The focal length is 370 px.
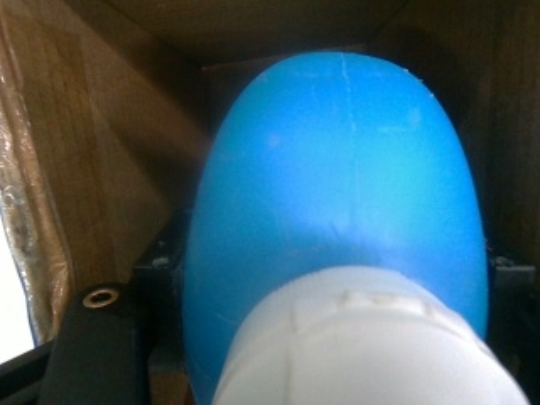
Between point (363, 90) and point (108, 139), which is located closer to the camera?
point (363, 90)

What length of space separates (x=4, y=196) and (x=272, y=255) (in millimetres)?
47

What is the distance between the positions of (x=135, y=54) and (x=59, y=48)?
26 mm

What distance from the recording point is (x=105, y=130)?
9.2 cm

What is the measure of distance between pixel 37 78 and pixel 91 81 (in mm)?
20

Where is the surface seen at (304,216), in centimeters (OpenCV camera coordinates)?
(0.6, 0.3, 6.7)

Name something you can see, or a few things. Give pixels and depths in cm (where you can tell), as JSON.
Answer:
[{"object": "blue bottle", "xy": [343, 188], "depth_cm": 6.7}, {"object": "white cap", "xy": [360, 346]}]

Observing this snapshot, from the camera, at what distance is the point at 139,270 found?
7.9cm

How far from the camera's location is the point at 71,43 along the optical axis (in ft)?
0.261

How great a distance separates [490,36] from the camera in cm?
8.7

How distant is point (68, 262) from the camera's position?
6.6 centimetres

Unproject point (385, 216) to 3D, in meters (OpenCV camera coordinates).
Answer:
(0.021, 0.003, 0.067)

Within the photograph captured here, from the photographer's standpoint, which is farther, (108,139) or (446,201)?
(108,139)

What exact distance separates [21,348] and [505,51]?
335mm

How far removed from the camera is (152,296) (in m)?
0.080

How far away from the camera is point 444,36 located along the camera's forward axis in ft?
0.357

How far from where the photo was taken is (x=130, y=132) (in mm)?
106
